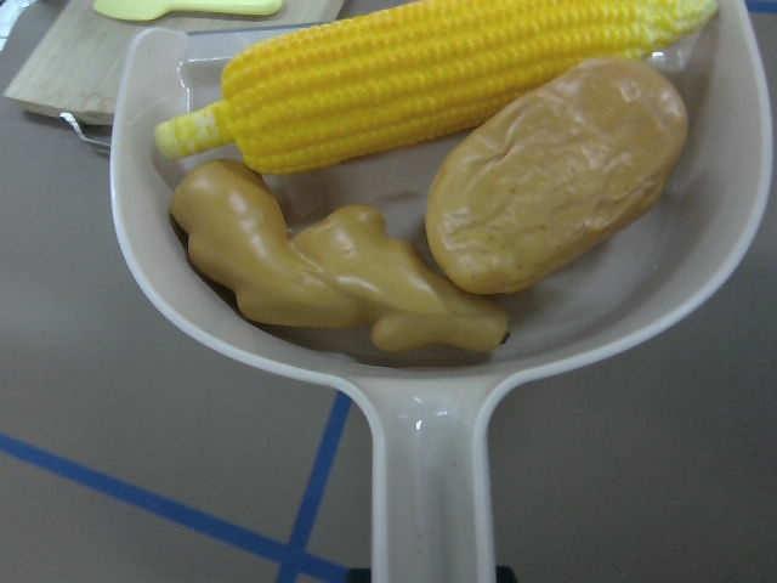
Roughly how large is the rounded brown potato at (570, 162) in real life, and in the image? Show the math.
Real span ≈ 8.8 cm
Edges: (432, 251), (677, 94)
Span in pixels = √((677 - 432)² + (251 - 94)²) = 291 px
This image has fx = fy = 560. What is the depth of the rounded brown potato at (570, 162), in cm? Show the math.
Distance from the camera = focal length × real span / span in pixels = 560 × 8.8 / 291 = 16.9 cm
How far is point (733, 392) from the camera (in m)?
0.266
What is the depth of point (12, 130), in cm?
42.8
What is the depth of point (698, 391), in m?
0.269
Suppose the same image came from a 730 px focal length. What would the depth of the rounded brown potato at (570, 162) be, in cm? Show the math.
Distance from the camera = focal length × real span / span in pixels = 730 × 8.8 / 291 = 22.1 cm
